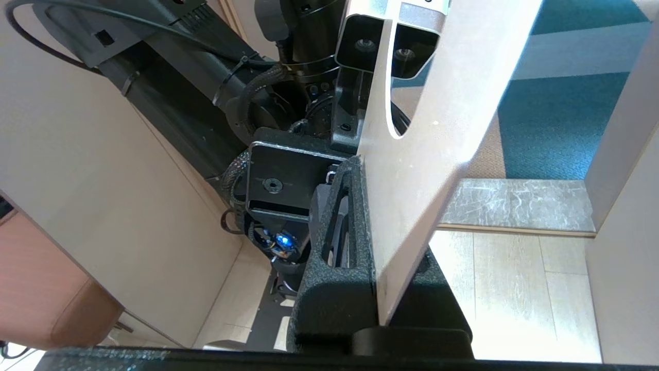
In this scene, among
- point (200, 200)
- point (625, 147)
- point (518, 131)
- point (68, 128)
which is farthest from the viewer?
point (518, 131)

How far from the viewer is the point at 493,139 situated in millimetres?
1381

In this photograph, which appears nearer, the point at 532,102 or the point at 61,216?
the point at 61,216

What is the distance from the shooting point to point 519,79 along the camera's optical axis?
5.211 ft

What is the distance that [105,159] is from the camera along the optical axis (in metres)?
0.773

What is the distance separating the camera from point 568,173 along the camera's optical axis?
1.182 m

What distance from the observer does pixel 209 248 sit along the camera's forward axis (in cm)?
113.8

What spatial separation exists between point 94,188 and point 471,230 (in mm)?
1091

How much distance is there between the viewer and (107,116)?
76.4 cm

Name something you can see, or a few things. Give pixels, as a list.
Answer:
- white sign (422,155)

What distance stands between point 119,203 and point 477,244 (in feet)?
3.439

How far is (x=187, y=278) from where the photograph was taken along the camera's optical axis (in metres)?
1.060

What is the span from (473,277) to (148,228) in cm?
95.5

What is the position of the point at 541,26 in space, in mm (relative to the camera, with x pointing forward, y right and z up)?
(1823, 1175, 887)

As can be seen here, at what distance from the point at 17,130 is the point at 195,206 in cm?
49.5

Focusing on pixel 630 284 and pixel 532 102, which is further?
pixel 532 102

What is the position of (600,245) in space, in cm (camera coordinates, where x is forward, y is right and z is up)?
(88.1, 72.7, -15.7)

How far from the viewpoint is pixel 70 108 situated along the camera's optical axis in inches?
27.18
